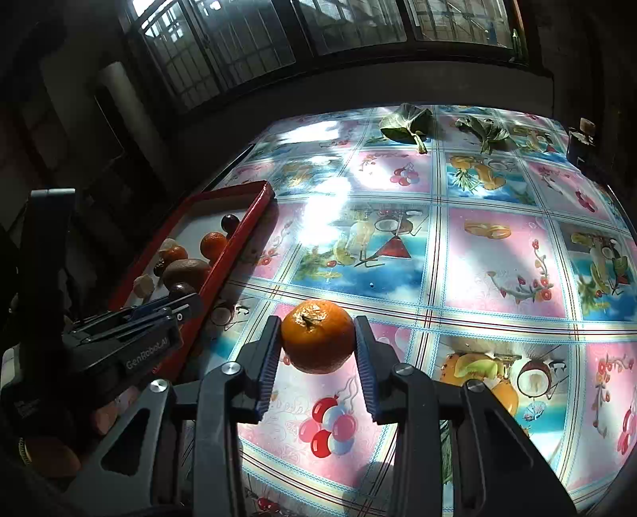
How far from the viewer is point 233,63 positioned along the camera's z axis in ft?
3.985

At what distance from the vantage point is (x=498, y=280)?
0.165 metres

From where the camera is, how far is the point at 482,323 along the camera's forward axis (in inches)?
5.88

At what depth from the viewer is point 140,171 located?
1.360 meters

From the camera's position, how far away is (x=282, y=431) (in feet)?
0.471

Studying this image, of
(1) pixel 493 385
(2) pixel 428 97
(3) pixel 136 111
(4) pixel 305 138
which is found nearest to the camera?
(1) pixel 493 385

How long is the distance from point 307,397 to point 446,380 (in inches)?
3.90

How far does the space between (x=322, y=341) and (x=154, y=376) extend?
18.0 cm

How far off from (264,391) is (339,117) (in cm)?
57.9

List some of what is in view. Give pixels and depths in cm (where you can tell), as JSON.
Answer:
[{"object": "mandarin", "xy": [317, 335], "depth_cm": 10.2}, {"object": "tray", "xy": [238, 234], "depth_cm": 27.3}, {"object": "flowered tablecloth", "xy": [498, 258], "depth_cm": 17.8}, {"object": "small dark bottle", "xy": [581, 143]}]

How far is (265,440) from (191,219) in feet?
1.267

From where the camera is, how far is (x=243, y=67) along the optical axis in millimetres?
1236

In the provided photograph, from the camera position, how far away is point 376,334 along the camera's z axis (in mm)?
176

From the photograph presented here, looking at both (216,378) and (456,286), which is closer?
(216,378)

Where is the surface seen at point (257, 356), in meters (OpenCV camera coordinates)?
(-0.022, 0.036, 0.087)

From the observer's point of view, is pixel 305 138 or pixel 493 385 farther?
pixel 305 138

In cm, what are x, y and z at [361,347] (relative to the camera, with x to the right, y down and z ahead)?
(1.9, 3.6, 9.8)

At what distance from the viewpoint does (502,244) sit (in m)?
0.184
